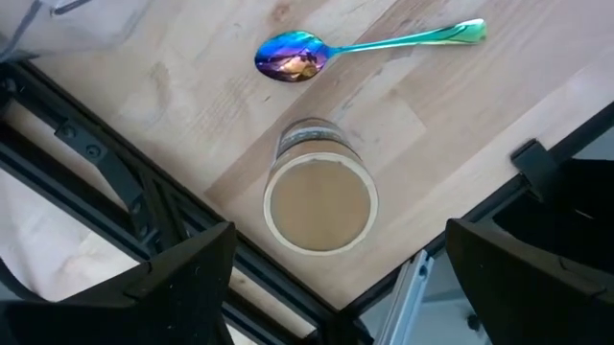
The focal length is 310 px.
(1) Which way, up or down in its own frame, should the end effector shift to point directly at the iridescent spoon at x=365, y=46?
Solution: up
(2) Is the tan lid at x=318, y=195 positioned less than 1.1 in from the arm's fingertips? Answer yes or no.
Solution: no
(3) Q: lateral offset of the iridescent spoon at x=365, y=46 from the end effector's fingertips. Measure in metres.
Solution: 0.030 m right
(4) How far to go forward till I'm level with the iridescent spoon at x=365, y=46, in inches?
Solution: about 5.9 in
